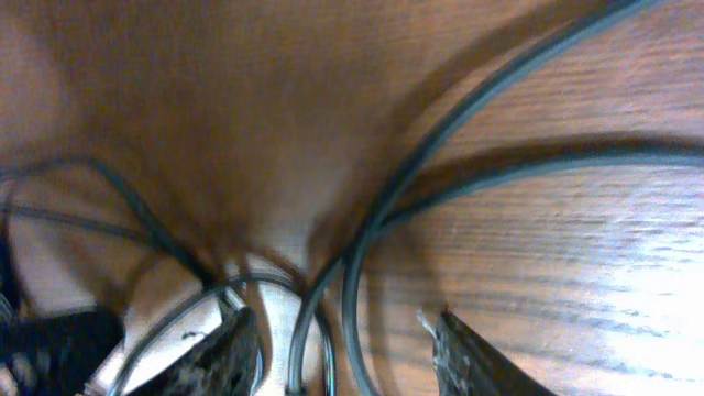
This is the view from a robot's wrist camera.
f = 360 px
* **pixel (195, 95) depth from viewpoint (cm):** 10.0
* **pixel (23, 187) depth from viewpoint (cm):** 13.3
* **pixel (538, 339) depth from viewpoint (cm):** 9.1
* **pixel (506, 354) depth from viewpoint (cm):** 9.5
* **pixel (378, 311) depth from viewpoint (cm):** 10.3
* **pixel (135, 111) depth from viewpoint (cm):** 10.8
